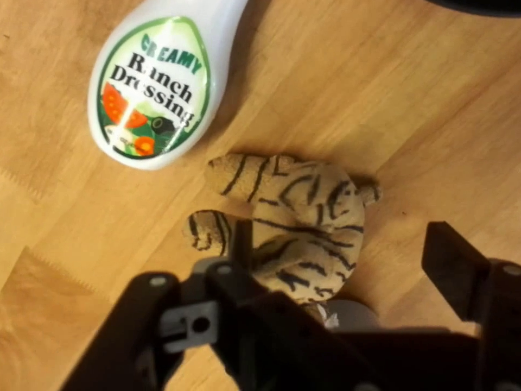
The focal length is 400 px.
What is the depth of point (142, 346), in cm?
8.9
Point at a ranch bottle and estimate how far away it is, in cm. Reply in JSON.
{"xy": [154, 89], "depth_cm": 18.7}
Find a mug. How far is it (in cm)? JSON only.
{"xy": [353, 315], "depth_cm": 25.8}
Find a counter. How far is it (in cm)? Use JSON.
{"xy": [485, 152], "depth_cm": 22.5}
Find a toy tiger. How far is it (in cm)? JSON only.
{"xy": [309, 212], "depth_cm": 19.1}
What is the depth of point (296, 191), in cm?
19.9
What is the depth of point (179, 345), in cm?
11.5
